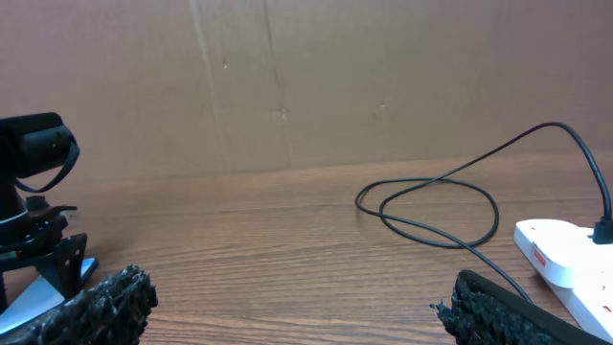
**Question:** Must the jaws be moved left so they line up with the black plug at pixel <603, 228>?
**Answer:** No.

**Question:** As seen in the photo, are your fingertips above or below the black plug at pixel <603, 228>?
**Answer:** Below.

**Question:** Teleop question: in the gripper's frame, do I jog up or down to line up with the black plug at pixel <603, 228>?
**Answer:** down

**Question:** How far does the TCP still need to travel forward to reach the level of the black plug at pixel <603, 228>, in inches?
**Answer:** 6.0

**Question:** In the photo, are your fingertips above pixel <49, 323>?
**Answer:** Yes.

